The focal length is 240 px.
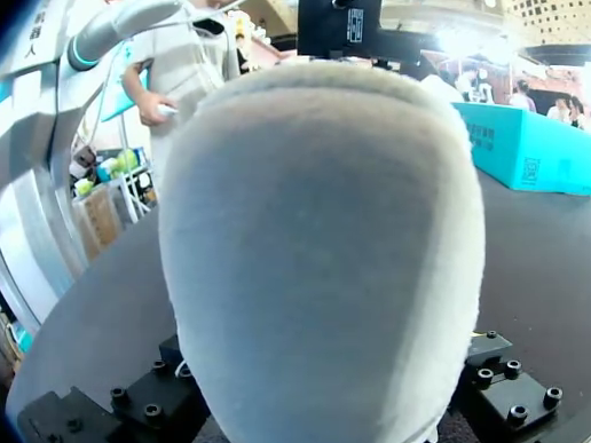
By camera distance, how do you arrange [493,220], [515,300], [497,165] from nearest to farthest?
[515,300], [493,220], [497,165]

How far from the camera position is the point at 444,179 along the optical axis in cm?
3.4

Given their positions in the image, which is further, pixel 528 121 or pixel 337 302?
pixel 528 121

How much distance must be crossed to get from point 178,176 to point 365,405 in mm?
56

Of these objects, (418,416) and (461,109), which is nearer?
(418,416)

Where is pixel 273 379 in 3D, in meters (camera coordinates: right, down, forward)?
(-0.005, 0.029, 0.038)

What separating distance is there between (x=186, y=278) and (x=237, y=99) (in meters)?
0.035

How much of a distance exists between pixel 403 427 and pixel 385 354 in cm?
2.5

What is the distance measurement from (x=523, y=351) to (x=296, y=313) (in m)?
0.148

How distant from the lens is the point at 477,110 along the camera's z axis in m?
0.352

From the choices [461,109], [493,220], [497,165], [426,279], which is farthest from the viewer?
[461,109]

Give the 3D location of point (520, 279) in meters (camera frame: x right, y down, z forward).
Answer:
(0.176, 0.045, 0.125)

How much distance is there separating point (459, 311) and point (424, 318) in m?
0.010

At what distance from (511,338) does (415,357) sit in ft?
0.413

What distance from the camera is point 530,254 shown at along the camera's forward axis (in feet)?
0.472

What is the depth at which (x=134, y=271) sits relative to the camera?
0.731ft

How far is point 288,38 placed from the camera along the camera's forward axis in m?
4.948

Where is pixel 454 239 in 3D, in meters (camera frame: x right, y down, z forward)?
(0.027, 0.003, 0.035)

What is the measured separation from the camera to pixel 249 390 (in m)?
0.039

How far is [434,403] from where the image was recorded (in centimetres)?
3.8

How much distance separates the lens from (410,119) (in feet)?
0.115

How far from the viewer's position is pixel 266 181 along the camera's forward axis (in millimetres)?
37

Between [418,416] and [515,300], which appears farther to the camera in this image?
[515,300]
